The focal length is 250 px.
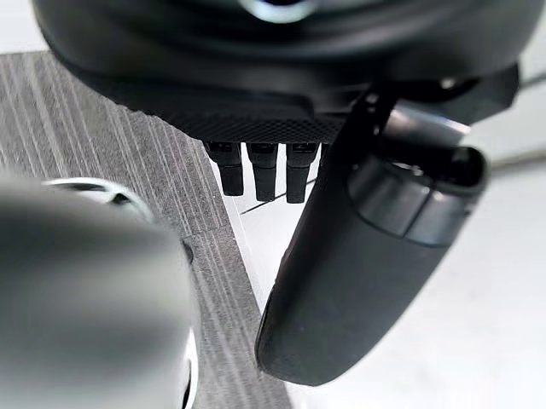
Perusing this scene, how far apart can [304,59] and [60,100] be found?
0.686 metres

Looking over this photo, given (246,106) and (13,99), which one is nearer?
(246,106)

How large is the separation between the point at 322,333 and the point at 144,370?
0.161ft

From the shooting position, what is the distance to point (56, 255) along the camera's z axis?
0.062 m

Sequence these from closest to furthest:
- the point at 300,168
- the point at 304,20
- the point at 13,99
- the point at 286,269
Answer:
1. the point at 304,20
2. the point at 286,269
3. the point at 300,168
4. the point at 13,99

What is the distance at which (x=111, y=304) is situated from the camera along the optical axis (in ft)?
0.223

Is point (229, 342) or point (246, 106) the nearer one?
point (246, 106)

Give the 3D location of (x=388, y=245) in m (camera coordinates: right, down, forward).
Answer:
(0.019, 0.005, 0.047)

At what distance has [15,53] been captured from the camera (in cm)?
47.6

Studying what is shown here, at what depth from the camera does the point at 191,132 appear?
2.97 inches

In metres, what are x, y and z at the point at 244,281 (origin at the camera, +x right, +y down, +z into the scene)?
(-0.101, 0.158, 0.622)

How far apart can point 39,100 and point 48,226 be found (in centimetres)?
64.1

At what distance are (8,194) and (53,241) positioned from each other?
0.028 meters

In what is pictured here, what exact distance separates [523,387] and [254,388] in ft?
1.982

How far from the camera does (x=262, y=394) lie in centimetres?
61.2

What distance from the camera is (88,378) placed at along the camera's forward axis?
53 millimetres

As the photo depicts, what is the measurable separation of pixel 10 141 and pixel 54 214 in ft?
2.014

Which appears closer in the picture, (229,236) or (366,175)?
(366,175)

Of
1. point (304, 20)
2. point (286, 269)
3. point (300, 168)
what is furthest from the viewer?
point (300, 168)

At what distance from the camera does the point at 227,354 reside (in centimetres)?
58.9

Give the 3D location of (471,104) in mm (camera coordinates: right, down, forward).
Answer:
(33, -20, 45)

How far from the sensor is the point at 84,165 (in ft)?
1.691

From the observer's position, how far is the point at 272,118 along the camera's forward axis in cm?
6.3
